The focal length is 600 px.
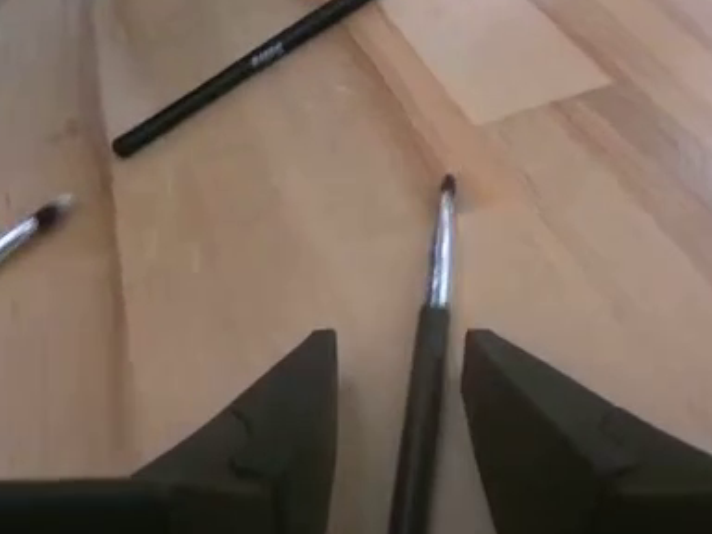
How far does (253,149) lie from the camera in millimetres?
142

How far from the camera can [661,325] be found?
0.104 meters

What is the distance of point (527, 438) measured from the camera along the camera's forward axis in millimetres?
81

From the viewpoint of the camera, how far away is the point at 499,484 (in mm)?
91

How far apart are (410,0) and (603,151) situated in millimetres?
76

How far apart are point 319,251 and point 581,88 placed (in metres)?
0.074

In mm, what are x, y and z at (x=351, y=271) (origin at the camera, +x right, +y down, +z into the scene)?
(-1, 1, 118)

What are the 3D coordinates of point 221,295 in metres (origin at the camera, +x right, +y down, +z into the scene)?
(-0.026, 0.006, 0.119)

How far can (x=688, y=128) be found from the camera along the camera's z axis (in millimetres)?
130

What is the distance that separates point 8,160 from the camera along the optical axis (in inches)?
5.97

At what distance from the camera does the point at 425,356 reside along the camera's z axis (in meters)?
0.102

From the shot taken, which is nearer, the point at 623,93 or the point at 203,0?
the point at 623,93

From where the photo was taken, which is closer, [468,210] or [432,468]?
[432,468]

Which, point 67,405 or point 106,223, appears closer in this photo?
point 67,405

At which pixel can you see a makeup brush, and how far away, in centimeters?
[425,371], 10.1 centimeters

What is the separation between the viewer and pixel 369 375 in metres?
0.104

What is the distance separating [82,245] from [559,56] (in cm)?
12.2

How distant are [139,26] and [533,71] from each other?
11.7 centimetres
